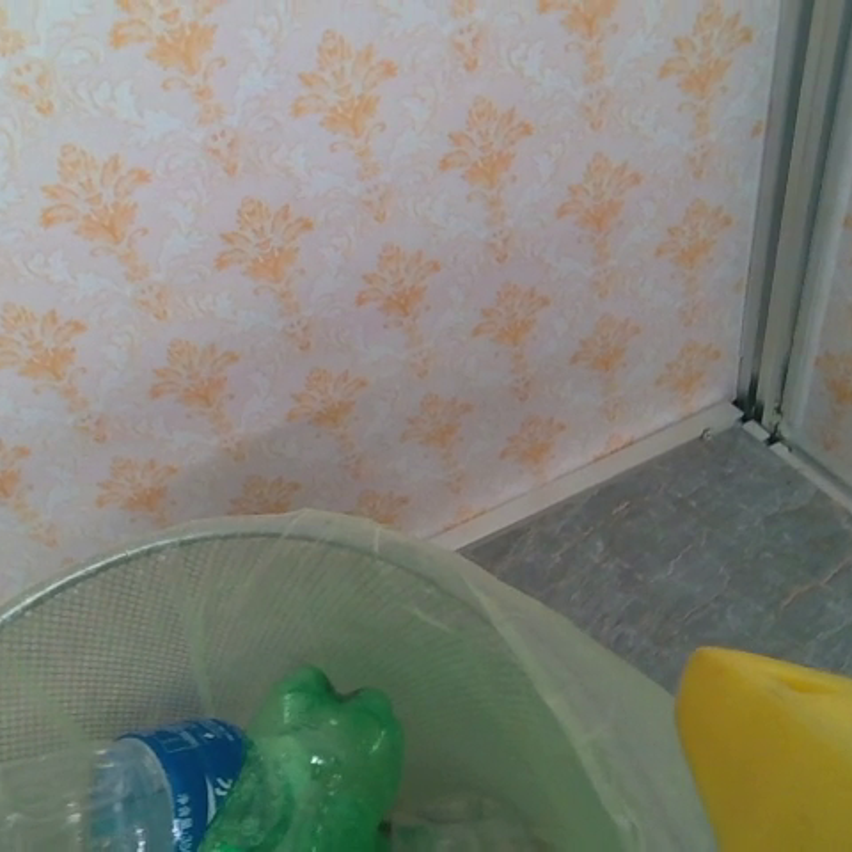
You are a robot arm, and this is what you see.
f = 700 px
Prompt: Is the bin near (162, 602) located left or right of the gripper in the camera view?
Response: left

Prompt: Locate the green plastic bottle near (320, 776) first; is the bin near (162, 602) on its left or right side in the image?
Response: left

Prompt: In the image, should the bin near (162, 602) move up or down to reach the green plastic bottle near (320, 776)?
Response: down

